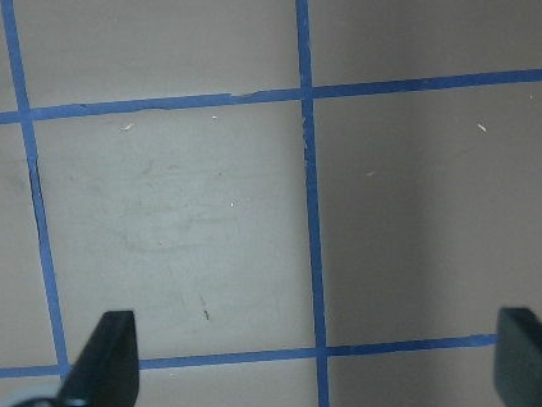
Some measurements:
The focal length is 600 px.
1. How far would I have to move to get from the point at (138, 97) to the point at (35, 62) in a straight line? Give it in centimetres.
9.0 centimeters.
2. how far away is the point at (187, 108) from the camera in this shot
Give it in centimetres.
50.2 centimeters.
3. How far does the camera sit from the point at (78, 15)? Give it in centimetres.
48.3 centimeters.
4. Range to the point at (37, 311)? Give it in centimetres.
55.0 centimeters.
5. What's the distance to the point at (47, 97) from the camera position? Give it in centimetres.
50.0 centimeters.
